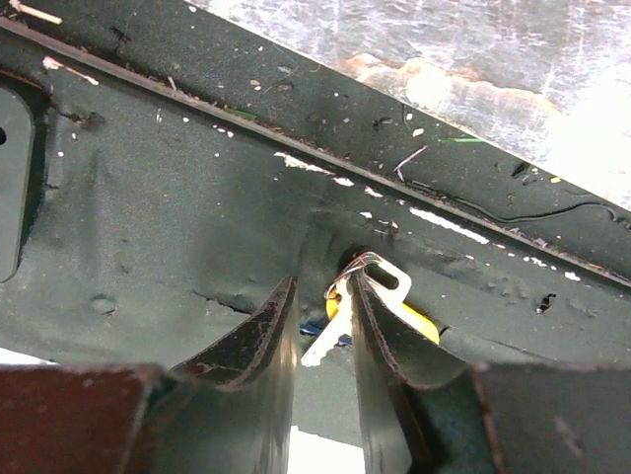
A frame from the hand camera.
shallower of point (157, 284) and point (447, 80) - Point (447, 80).
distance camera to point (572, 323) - 6.6 inches.
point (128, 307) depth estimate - 6.3 inches.
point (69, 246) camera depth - 5.9 inches.
